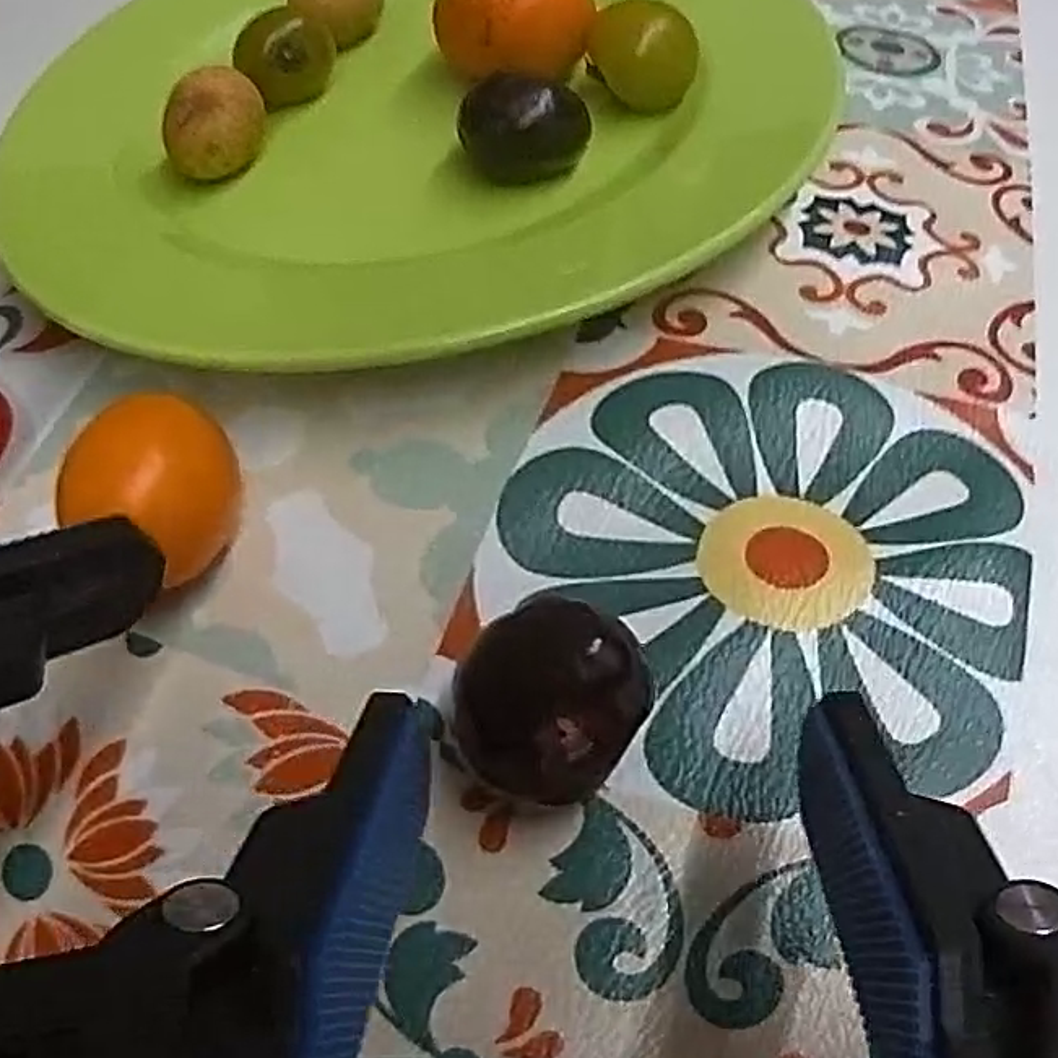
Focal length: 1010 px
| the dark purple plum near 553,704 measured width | 1 inch |
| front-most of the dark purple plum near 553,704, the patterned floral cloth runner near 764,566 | The dark purple plum |
